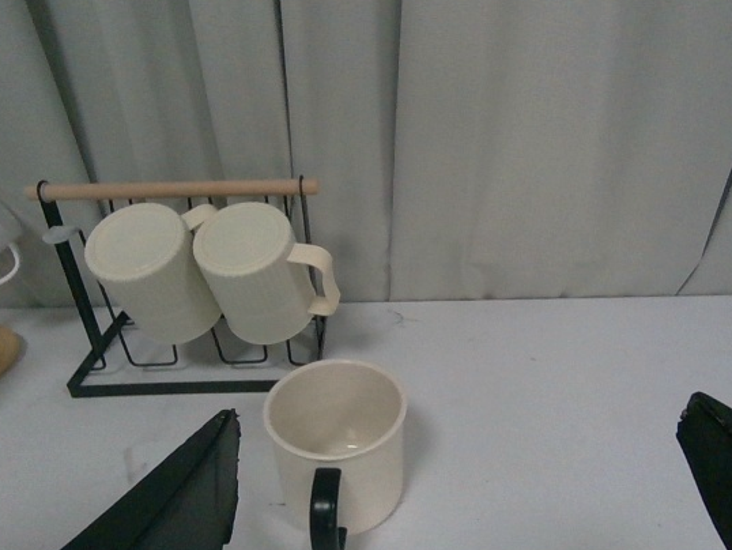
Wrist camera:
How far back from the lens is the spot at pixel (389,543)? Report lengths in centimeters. That's 35.9 cm.
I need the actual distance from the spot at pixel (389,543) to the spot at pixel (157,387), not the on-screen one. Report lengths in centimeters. Straight line: 26.1 cm.
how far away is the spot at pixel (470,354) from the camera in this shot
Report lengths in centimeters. It's roughly 53.4 cm from the lens.
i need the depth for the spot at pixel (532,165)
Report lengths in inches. Close to 20.2 in.
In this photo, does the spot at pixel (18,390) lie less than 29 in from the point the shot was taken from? yes
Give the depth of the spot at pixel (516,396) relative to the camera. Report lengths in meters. About 0.478 m from the camera.
